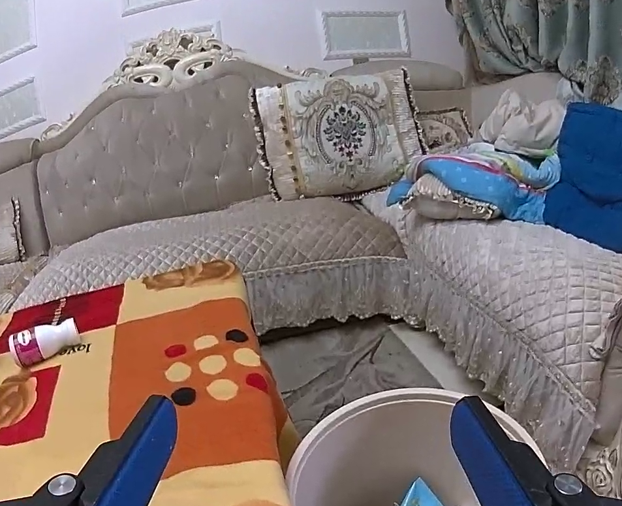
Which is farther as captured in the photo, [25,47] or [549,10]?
[25,47]

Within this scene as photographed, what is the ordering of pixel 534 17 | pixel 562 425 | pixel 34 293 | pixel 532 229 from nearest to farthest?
pixel 562 425
pixel 532 229
pixel 34 293
pixel 534 17

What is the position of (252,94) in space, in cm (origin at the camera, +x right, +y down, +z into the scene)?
(-24.1, -67.4, 160.0)

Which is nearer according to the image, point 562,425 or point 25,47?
point 562,425

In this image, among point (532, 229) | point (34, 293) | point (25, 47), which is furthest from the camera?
point (25, 47)

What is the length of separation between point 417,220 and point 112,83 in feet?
5.028

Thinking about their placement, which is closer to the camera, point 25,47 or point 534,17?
point 534,17

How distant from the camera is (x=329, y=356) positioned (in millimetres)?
1239

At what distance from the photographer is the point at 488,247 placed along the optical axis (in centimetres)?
92.7

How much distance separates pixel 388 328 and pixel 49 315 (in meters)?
1.059

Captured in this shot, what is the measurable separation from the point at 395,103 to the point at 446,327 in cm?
102.4

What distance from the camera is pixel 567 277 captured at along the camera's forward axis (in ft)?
2.265

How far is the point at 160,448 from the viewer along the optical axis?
0.319ft

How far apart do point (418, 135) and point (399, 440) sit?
1495 mm

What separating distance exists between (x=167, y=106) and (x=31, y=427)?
1.587m

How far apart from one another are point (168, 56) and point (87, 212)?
0.829m

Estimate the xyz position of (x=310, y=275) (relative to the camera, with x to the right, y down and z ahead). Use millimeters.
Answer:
(-2, 70, 1267)

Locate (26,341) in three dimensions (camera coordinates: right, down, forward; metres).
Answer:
(-0.398, 0.112, 0.451)

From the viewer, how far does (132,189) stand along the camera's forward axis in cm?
163.2

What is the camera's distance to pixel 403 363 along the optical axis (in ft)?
3.805

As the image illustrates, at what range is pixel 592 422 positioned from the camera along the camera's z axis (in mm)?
515

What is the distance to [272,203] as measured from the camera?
1.596 metres

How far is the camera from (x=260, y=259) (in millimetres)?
1236
